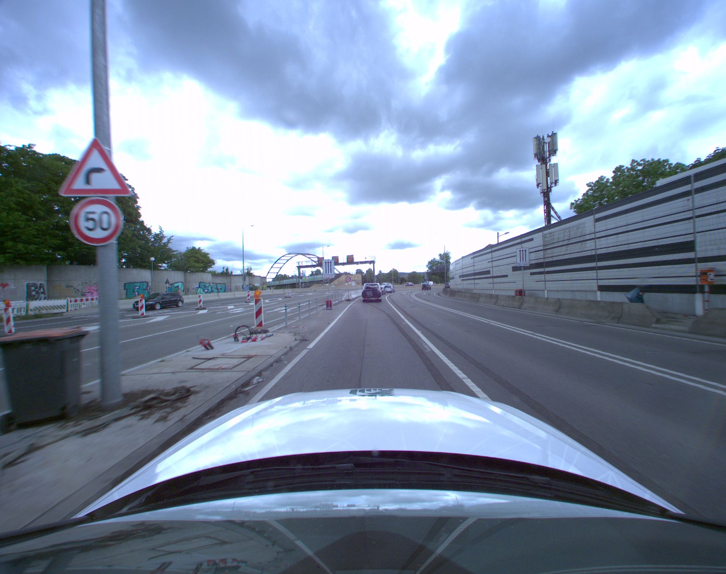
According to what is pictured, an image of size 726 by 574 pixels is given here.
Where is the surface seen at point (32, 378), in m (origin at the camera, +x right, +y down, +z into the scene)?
(-3.80, 1.04, 3.07)

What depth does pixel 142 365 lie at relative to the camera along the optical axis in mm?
5916

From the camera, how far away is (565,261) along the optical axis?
1547 cm

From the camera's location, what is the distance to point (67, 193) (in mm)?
3458

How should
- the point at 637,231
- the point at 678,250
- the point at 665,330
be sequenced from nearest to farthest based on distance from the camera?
the point at 665,330, the point at 678,250, the point at 637,231

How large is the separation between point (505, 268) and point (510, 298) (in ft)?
13.6

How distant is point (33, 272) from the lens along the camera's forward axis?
23484 mm

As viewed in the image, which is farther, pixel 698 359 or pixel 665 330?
pixel 665 330

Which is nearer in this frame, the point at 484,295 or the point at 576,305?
the point at 576,305

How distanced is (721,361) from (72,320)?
92.3 feet

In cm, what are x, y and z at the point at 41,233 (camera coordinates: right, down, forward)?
(-2794, -439, 2324)

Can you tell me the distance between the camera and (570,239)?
14951 millimetres

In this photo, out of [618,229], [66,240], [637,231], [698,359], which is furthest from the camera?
[66,240]

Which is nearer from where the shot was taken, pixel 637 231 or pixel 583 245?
pixel 637 231

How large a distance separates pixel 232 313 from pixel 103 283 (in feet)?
71.2

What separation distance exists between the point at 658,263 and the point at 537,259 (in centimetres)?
764

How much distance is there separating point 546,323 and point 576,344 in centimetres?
421

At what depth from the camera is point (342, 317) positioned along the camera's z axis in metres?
14.0

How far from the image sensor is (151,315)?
62.3ft

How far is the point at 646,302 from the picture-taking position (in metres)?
11.0

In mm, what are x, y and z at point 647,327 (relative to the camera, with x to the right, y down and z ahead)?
(9726, 1448, 9465)

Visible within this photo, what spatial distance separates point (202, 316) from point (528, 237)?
22389 mm

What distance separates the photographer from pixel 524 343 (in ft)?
23.8
